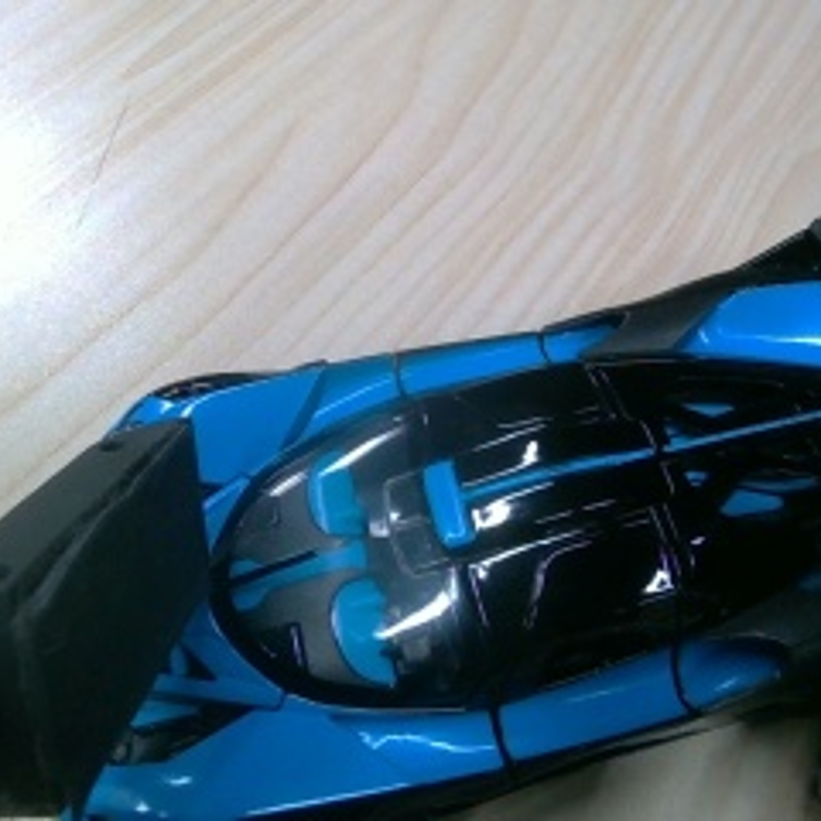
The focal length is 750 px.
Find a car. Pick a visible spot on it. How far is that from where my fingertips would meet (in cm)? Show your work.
Where the fingertips would meet: at (505, 460), depth ≈ 11.4 cm
Car: at (514, 511), depth ≈ 9.4 cm
Forward = object depth - fingertip depth = 9.4 - 11.4 = -2.0 cm
Right of the fingertips ≈ 0.0 cm
Down from the fingertips ≈ 0.5 cm
Distance = sqrt(forward^2 + right^2 + down^2) = sqrt((-2.0)^2 + 0.0^2 + 0.5^2) = 2.1 cm
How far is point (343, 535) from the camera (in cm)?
10.2
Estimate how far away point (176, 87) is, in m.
0.188
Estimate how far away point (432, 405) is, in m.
0.110
